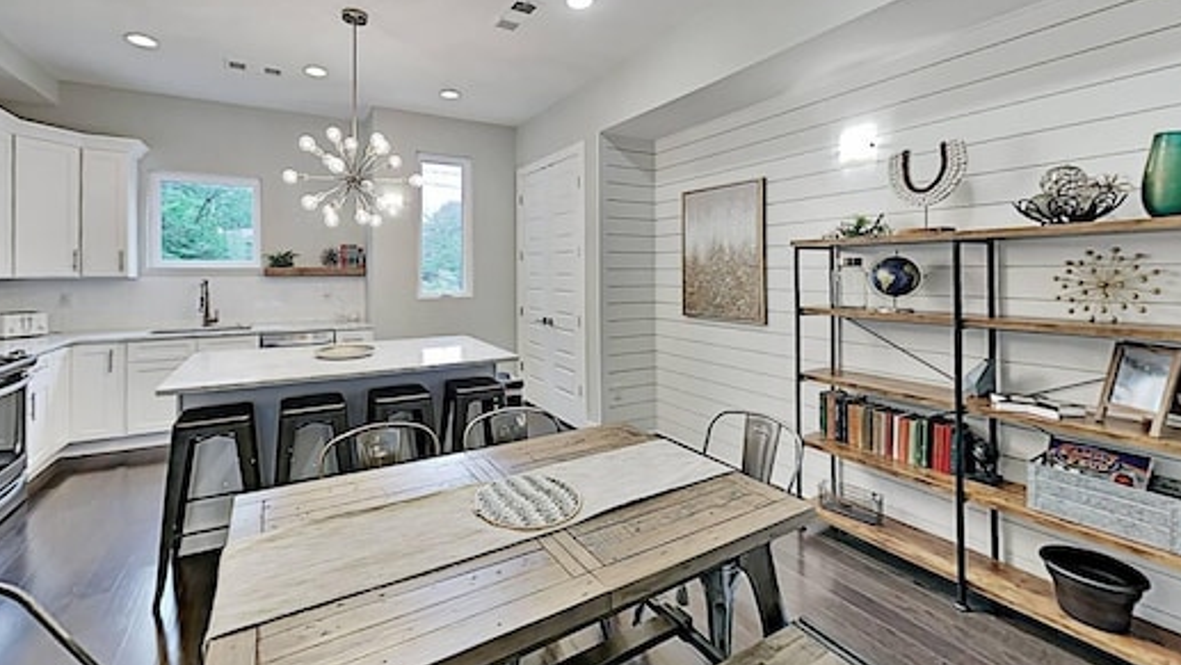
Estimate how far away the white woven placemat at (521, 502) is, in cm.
171.5
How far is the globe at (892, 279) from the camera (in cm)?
277.0
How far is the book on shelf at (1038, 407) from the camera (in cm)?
227.0
